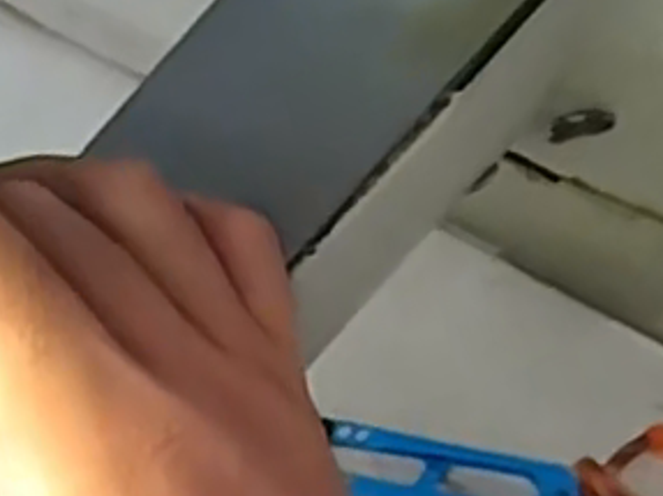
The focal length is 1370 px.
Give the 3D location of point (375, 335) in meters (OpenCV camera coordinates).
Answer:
(0.013, 0.025, 0.398)

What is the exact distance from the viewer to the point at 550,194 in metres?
0.39

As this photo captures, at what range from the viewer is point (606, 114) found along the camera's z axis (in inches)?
13.67

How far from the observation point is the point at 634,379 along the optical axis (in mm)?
392

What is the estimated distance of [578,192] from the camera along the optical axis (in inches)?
15.28

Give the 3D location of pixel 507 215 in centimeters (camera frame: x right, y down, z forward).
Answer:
(5.3, -1.0, 41.1)

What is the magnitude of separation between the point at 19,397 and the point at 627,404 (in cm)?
24.0

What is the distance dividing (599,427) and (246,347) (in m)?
0.18

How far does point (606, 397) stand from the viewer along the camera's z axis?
0.39 m

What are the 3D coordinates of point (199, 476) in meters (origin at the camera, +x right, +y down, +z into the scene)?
(-0.018, 0.031, 0.186)

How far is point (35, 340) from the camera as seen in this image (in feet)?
0.61

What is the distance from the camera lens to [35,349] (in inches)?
7.31

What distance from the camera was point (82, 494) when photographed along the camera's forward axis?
0.18 meters

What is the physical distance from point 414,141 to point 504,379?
13.3 cm

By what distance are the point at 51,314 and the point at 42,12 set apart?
36.8cm

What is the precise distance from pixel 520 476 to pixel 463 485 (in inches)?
0.63

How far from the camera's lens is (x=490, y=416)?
1.273 ft
